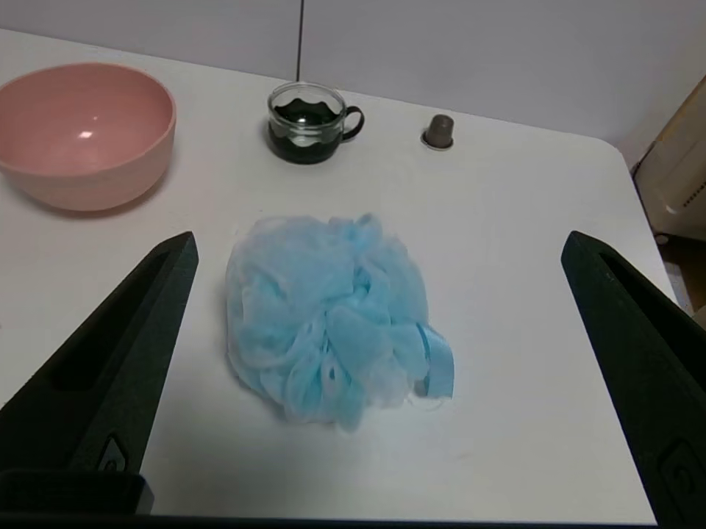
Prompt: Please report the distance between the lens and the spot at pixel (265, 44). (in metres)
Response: 0.538 m

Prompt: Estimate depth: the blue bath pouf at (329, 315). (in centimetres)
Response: 25.8 cm

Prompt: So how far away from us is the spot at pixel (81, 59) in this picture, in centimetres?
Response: 54.0 cm

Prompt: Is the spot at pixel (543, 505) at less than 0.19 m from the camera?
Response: no

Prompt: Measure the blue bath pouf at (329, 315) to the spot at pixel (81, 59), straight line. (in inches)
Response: 19.4 in

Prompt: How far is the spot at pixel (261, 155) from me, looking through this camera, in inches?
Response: 18.8 in

